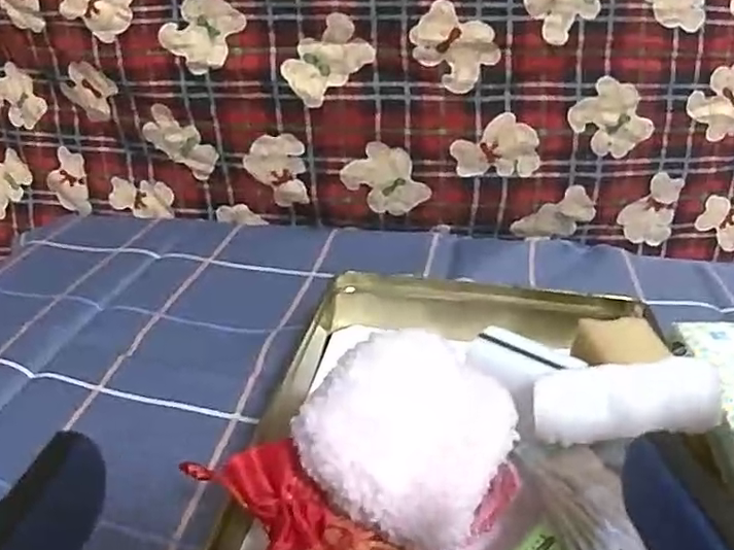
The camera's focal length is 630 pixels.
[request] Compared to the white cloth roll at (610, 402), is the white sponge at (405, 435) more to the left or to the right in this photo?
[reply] Left
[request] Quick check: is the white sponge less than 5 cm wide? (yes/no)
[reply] No
